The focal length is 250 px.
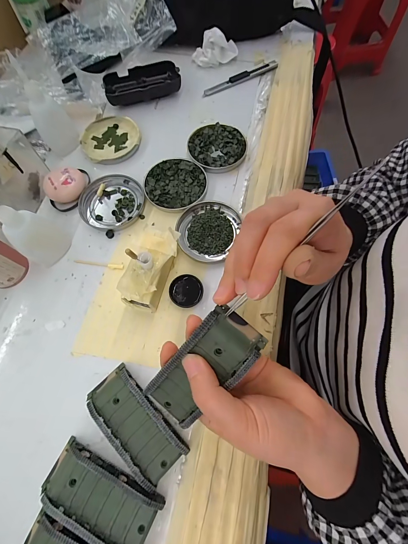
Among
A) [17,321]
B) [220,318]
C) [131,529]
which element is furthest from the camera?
[17,321]

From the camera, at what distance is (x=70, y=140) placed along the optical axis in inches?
13.54

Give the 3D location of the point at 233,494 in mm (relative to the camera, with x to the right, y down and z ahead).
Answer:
(24, 183, 209)

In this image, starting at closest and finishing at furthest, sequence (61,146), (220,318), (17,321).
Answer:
(220,318)
(17,321)
(61,146)

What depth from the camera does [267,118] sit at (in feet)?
1.19

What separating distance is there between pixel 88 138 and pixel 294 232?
1.137 feet

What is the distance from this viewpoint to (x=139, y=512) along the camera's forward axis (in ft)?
0.67

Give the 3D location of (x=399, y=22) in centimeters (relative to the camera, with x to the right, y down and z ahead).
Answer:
(109.7, -140.0, 142.6)

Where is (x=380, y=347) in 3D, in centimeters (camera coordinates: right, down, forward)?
(13.6, 5.8, 19.6)

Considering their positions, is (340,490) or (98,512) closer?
(340,490)

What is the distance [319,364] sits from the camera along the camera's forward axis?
300mm

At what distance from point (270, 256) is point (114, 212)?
9.06 inches

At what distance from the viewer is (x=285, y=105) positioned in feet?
1.24

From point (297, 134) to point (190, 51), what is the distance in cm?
24.9

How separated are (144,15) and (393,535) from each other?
0.65m

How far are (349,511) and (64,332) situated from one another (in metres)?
0.29

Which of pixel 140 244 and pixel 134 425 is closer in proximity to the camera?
pixel 134 425

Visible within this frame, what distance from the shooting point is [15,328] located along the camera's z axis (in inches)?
10.59

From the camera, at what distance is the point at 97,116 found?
0.39 metres

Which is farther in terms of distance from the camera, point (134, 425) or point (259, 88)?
point (259, 88)

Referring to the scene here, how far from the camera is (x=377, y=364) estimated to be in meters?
0.19

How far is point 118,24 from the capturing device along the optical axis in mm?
388

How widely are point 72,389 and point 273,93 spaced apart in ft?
1.54
